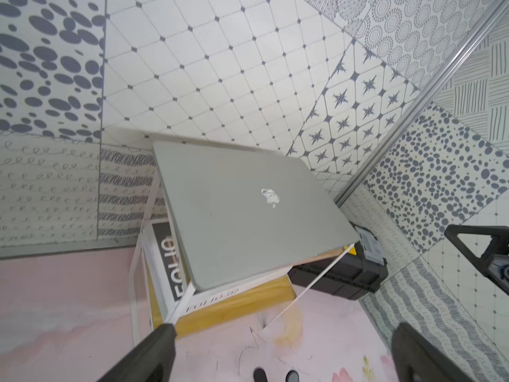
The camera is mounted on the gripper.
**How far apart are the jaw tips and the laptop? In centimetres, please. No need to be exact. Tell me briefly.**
Straight-line range from the fingertips to the laptop: 22 cm.

